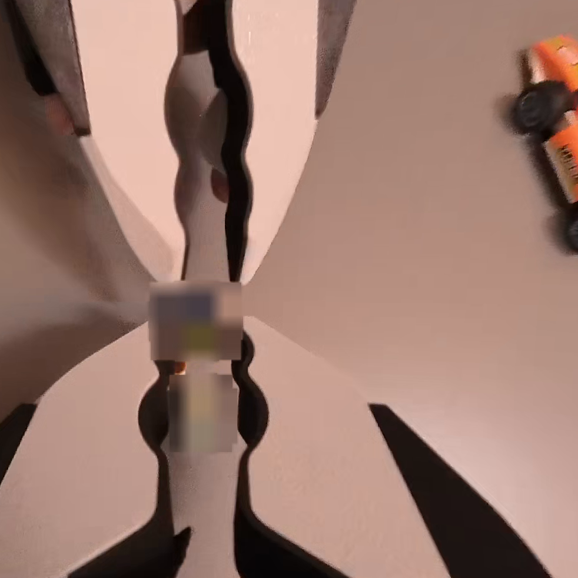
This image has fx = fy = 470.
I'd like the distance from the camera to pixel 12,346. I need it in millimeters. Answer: 185 millimeters
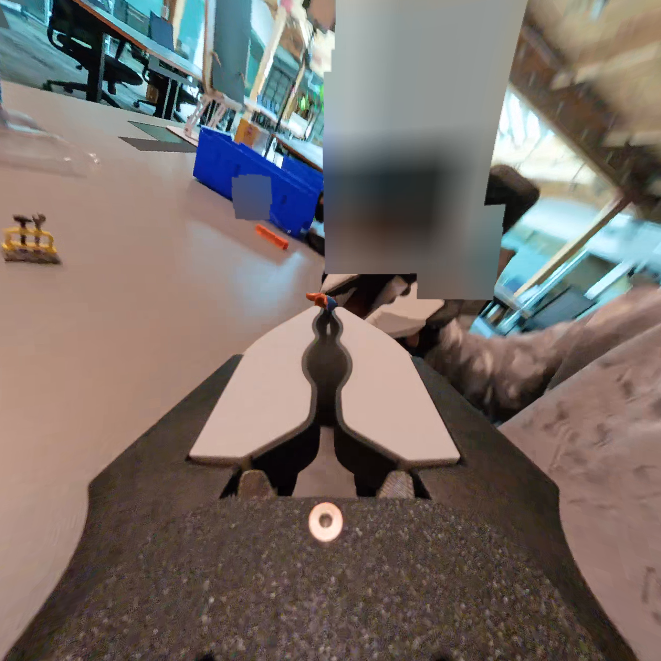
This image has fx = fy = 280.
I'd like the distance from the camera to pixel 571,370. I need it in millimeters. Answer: 304 millimeters
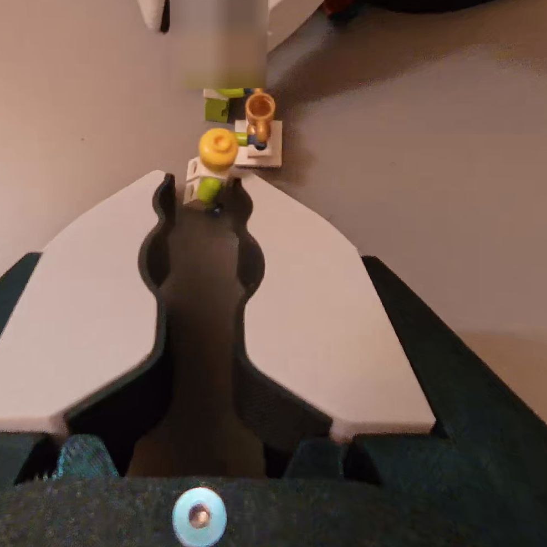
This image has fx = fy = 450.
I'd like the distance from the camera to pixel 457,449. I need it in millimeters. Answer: 69 millimeters
